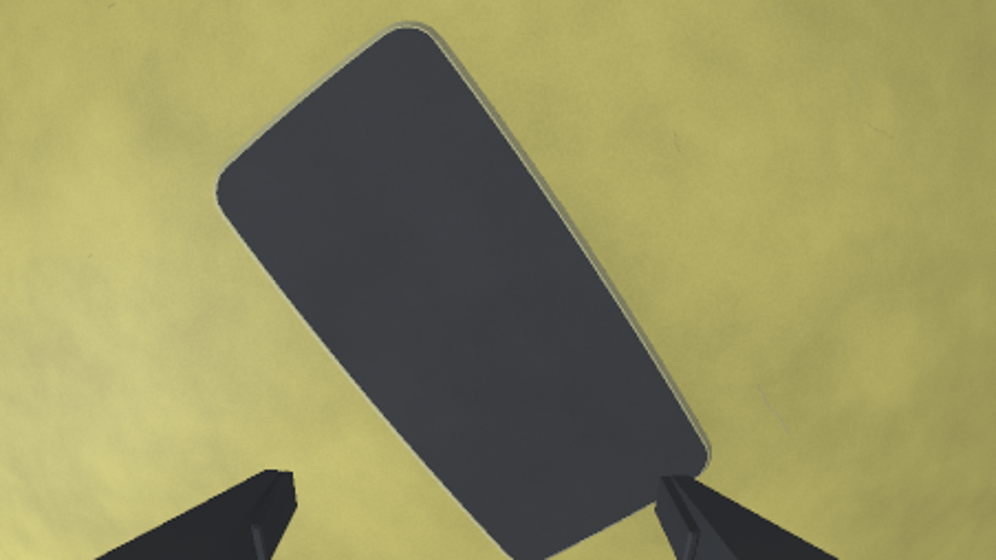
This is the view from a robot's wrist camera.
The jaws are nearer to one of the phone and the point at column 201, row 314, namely the phone.
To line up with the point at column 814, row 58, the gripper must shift right.
